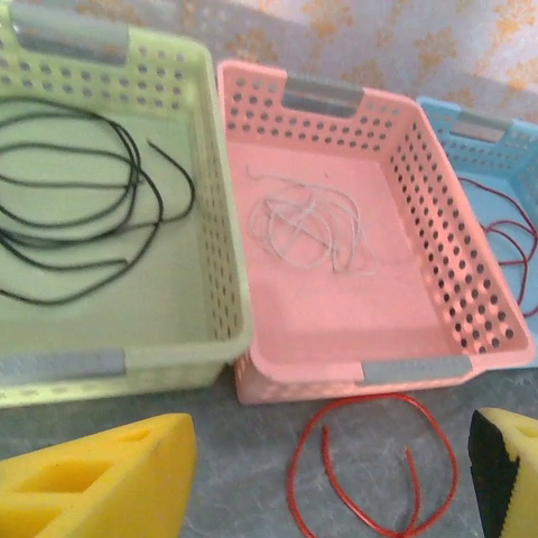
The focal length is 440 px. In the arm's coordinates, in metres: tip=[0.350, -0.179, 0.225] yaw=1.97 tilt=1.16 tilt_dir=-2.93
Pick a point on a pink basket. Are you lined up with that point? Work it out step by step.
Pink basket: pixel (420, 370)
Where the gripper would land if lowered straight down: below the picture
Error right in the picture ≈ 0.110 m
Error up in the picture ≈ 0.088 m
Picture right, in the arm's axes = (cos(yaw), sin(yaw)) = (cos(1.97), sin(1.97)) = (-0.389, 0.921)
Picture up, in the arm's axes = (-sin(yaw), cos(yaw)) = (-0.921, -0.389)
Move = error right × picture right + error up × picture up = 0.110 × (-0.389, 0.921) + 0.088 × (-0.921, -0.389) = (-0.124, 0.067) m
Goal = tip + move = (0.350, -0.179) + (-0.124, 0.067) = (0.226, -0.112) m
Length of the move = √((-0.124)² + 0.067²) = 0.141 m
Lined up (within 0.02 m)? 0.141 ≥ 0.02, so no
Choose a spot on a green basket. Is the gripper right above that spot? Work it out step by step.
Green basket: pixel (213, 168)
Where the gripper would land if lowered straight down: below the picture
Error right in the picture ≈ -0.035 m
Error up in the picture ≈ 0.230 m
Picture right, in the arm's axes = (cos(yaw), sin(yaw)) = (cos(1.97), sin(1.97)) = (-0.389, 0.921)
Picture up, in the arm's axes = (-sin(yaw), cos(yaw)) = (-0.921, -0.389)
Move = error right × picture right + error up × picture up = -0.035 × (-0.389, 0.921) + 0.230 × (-0.921, -0.389) = (-0.198, -0.122) m
Goal = tip + move = (0.350, -0.179) + (-0.198, -0.122) = (0.152, -0.301) m
Length of the move = √((-0.198)² + (-0.122)²) = 0.233 m
Lined up (within 0.02 m)? 0.233 ≥ 0.02, so no
